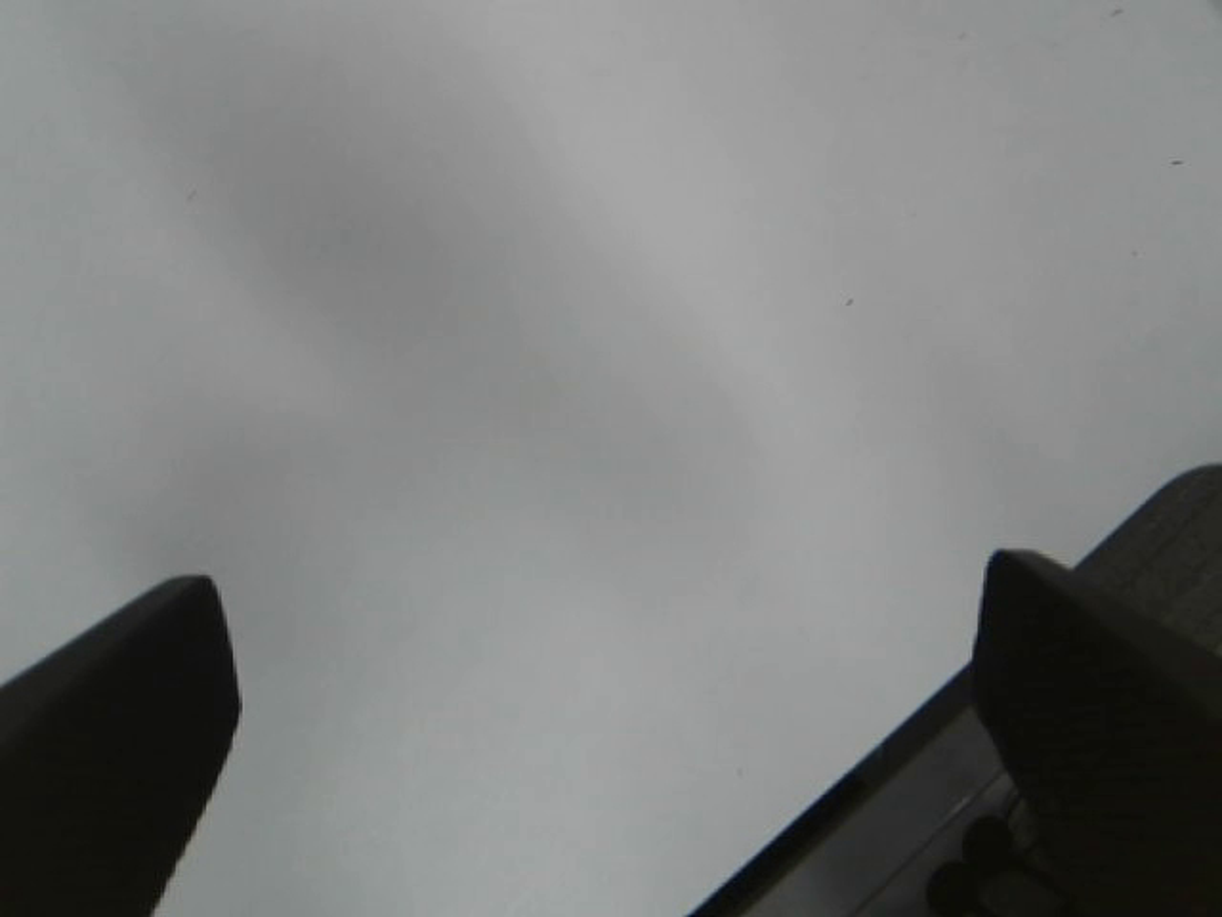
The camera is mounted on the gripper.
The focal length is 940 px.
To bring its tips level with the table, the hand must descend thirteen centimetres.
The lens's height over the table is twenty-five centimetres.
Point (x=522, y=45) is zero centimetres above the table.
